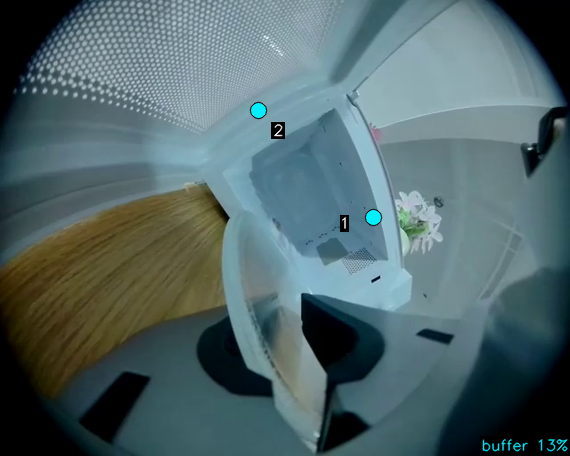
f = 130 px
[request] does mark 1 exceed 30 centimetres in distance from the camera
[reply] No.
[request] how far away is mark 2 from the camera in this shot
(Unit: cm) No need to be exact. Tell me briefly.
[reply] I'd estimate 10 centimetres.
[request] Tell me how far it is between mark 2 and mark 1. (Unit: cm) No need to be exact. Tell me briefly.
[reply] approx 23 centimetres
